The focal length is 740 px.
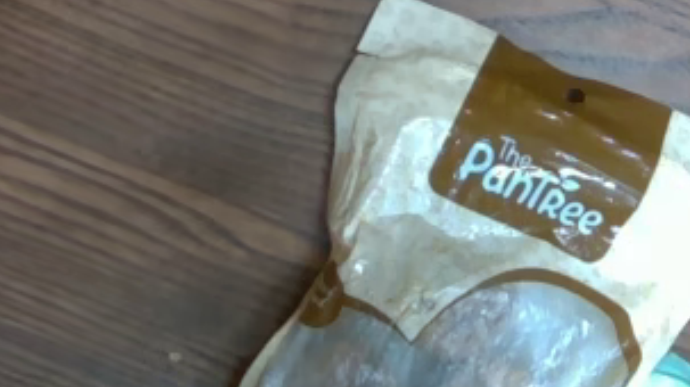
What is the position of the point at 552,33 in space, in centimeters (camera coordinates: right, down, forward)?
(7.8, -6.0, 27.1)

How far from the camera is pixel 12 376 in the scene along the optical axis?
0.940 ft

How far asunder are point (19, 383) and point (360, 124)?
15.9 centimetres

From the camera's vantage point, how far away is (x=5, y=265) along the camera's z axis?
0.28m

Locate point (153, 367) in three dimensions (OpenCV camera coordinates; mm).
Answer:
(-70, 65, 284)

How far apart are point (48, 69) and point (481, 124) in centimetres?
15.7

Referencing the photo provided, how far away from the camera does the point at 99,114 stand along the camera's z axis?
280 millimetres

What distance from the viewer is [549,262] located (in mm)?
246

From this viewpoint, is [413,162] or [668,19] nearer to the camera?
[413,162]

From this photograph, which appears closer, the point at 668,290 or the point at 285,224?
the point at 668,290

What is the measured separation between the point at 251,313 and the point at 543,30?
15.1 cm

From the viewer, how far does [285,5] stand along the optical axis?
0.902 feet

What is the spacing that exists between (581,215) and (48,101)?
194mm

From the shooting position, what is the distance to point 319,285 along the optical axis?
25.1 centimetres

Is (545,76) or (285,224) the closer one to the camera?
(545,76)

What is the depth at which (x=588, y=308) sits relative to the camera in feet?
0.81

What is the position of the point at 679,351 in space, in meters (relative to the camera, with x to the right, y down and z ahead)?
(0.131, 0.062, 0.274)

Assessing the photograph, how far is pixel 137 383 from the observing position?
0.933 ft

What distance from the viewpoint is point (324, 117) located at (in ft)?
0.91

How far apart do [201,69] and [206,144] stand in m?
0.03

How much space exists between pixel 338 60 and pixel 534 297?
111 mm
